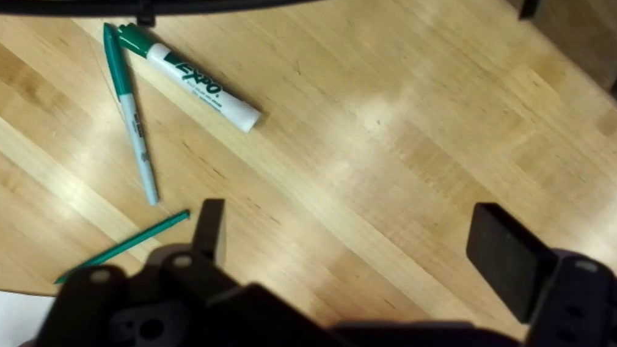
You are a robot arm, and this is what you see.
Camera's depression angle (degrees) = 73
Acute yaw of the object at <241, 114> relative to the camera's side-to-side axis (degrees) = 36
